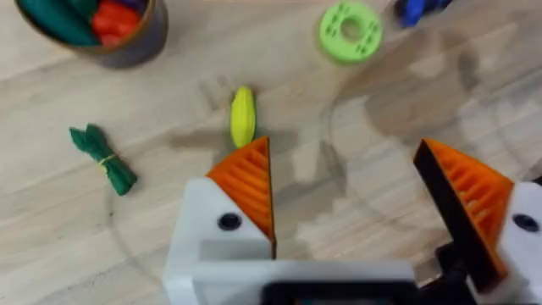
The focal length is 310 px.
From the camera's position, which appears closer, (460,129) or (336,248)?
(336,248)

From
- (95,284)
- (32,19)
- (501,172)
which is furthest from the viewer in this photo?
(501,172)

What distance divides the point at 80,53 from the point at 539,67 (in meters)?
0.72

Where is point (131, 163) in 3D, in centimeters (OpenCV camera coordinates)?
(-18.6, 1.1, 42.0)

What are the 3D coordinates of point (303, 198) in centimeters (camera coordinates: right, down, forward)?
(5.0, 6.2, 44.2)

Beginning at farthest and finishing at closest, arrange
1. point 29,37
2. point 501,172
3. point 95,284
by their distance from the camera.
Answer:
point 501,172 > point 29,37 > point 95,284

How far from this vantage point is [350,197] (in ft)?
1.48

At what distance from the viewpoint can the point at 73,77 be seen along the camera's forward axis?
1.415ft

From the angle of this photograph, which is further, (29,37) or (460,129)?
(460,129)

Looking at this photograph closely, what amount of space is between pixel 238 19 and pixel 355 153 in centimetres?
27.5

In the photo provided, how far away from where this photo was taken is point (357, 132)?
1.546ft

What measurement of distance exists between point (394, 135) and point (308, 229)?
0.20 metres

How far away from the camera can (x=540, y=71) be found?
1.759 ft

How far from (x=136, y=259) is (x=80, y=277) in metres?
0.07

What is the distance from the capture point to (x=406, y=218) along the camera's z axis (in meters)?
0.46

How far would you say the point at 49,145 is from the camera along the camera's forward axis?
411 mm

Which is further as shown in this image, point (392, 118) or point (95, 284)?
point (392, 118)

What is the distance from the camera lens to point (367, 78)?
491 mm

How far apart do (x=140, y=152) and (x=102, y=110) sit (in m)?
0.08

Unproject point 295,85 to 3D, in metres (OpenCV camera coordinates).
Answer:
(0.042, -0.107, 0.472)

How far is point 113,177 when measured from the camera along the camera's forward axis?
0.40 m

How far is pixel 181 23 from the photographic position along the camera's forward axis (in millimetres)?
468

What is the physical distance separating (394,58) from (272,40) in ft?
0.66
